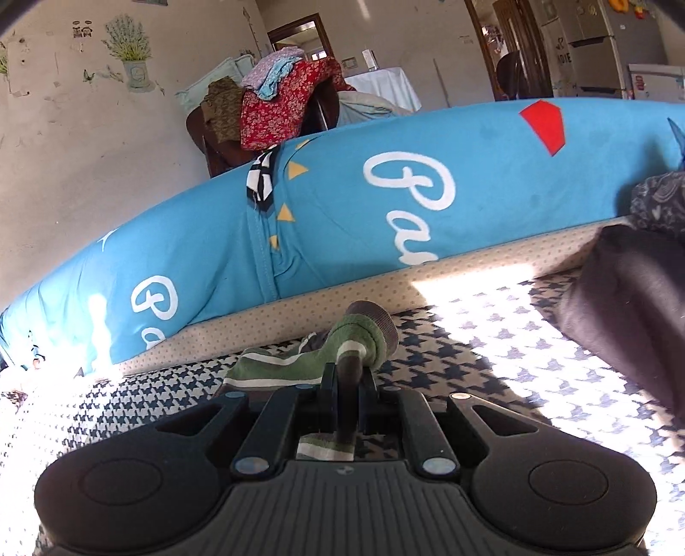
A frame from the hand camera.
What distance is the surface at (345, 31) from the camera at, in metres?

2.80 m.

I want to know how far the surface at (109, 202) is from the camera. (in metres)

0.84 m.

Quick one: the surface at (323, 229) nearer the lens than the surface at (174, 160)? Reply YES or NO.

YES.

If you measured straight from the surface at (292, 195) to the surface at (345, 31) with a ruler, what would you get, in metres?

3.94 m.

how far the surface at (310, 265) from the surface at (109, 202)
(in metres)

0.98 m.

